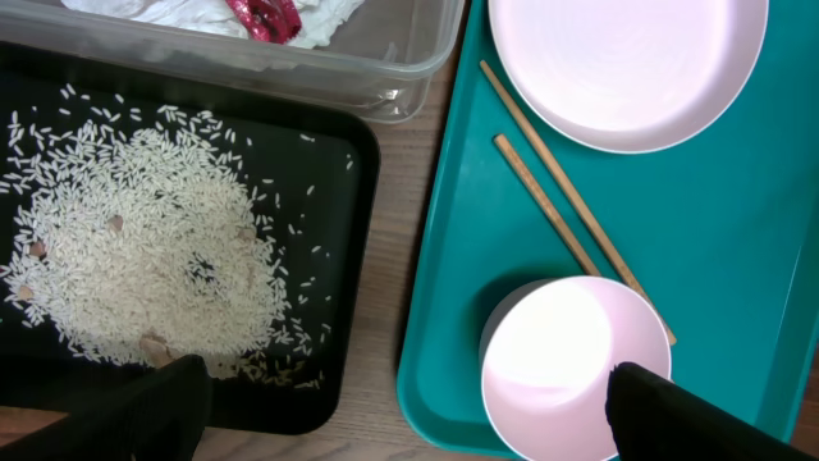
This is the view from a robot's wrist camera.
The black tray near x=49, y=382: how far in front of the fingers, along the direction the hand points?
11.2 centimeters

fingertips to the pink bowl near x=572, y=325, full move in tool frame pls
Right: 11.3 centimeters, down: 11.4 centimeters, forward: 16.0 centimeters

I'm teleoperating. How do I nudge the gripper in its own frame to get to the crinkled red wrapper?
Left: 7.2 centimeters, up: 7.1 centimeters, forward: 17.9 centimeters

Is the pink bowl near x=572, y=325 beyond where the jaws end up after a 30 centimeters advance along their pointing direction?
No

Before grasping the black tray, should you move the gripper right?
No

